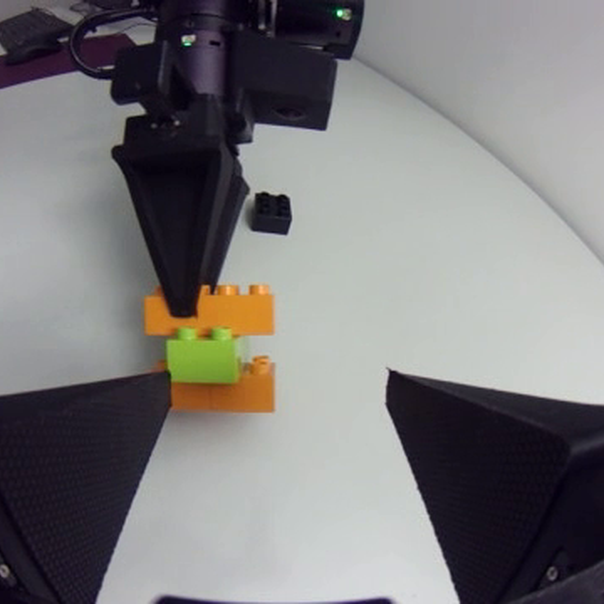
Raising the minimum range of a depth filter until one of the lime green brick seen at x=208, y=356 or the square black brick seen at x=270, y=212 is dropped, which goes first? -> the lime green brick
In a depth visualization where nearer surfaces are drawn brighter, which would appear brighter, the square black brick seen at x=270, y=212 or the lime green brick seen at x=208, y=356? -> the lime green brick
